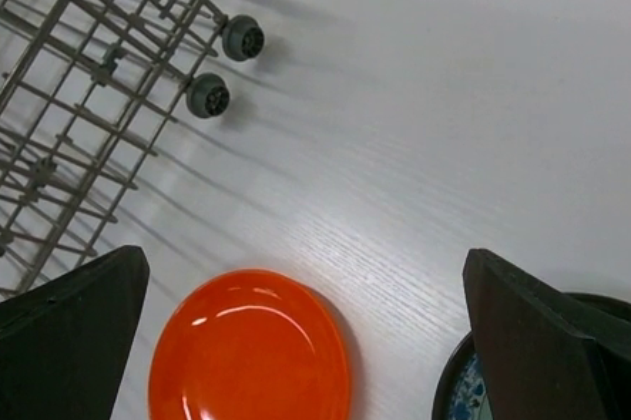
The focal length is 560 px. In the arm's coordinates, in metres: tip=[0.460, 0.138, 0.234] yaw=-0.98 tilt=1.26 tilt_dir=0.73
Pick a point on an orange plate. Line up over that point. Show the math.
Orange plate: pixel (249, 372)
Spot straight below the gripper: (453, 339)
Gap right in the picture: about -0.136 m
Gap up in the picture: about -0.017 m
Picture right, in the arm's axes = (cos(yaw), sin(yaw)) = (cos(-0.98), sin(-0.98)) = (0.557, -0.830)
Picture up, in the arm's axes = (-sin(yaw), cos(yaw)) = (0.830, 0.557)
Move = gap right * picture right + gap up * picture up = -0.136 * (0.557, -0.830) + (-0.017) * (0.830, 0.557) = (-0.090, 0.103) m
Target = tip + move = (0.460, 0.138) + (-0.090, 0.103) = (0.370, 0.241) m
Length of the move = sqrt((-0.090)^2 + 0.103^2) = 0.137 m
Lined up to begin with (within 0.02 m)? 0.137 >= 0.02, so no
